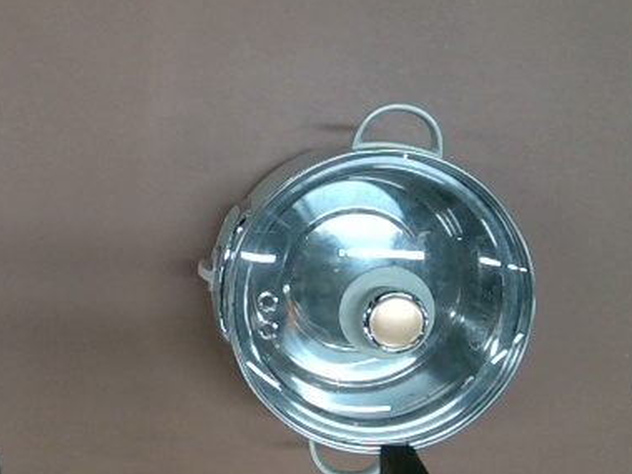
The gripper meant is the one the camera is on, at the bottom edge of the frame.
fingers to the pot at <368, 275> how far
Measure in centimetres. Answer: approximately 32.9 cm
